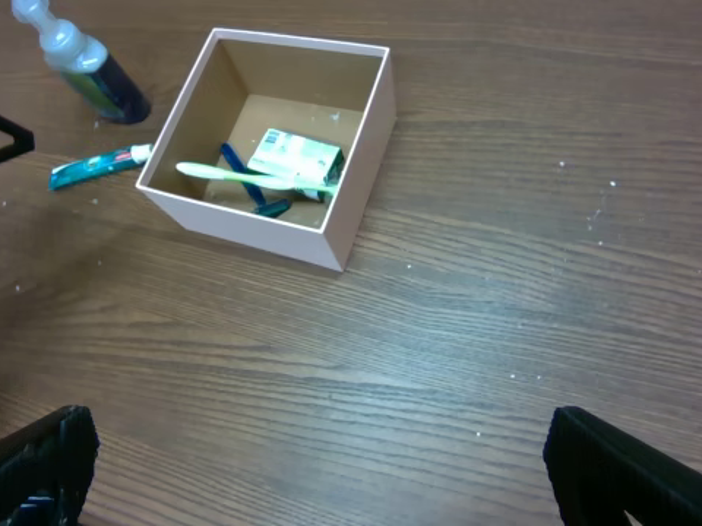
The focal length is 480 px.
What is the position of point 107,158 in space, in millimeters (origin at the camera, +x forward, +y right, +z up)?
(538, -289, 124)

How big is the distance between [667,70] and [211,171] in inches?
18.28

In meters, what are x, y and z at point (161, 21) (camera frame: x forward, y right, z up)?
(0.630, -0.262, 0.334)

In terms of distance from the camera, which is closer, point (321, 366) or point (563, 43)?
point (321, 366)

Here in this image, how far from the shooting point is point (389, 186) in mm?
494

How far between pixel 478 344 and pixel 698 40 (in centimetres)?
38.3

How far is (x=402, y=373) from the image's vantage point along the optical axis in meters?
0.430

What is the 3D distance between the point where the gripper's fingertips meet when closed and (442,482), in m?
0.345

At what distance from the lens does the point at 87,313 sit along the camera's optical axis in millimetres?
495

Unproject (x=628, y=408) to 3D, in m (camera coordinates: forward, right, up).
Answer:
(0.397, 0.221, -0.117)

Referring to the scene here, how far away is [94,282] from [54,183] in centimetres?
15.0

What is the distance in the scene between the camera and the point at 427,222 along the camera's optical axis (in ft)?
1.557

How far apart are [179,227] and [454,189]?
29.7cm

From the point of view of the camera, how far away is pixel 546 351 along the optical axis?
1.377 feet

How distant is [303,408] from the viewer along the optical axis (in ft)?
1.414

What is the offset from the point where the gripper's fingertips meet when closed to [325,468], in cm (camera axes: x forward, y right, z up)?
(31.7, -1.5, -14.4)

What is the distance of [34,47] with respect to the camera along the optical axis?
2.147 ft

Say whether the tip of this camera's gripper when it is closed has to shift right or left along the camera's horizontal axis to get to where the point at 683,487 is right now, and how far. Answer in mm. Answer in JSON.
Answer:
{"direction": "right", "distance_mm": 51}

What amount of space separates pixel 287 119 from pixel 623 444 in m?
0.515

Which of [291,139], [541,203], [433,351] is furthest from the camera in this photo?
[291,139]

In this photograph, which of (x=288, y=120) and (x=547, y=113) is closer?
(x=547, y=113)

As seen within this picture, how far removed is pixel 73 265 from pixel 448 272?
0.414 m

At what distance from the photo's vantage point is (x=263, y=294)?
47.4cm

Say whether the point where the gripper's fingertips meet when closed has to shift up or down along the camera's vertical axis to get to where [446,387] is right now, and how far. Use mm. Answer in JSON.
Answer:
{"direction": "down", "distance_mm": 74}

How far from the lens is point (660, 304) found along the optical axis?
419 mm

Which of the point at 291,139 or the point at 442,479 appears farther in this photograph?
the point at 291,139

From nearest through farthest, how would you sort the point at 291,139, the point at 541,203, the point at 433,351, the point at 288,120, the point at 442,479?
1. the point at 442,479
2. the point at 433,351
3. the point at 541,203
4. the point at 291,139
5. the point at 288,120
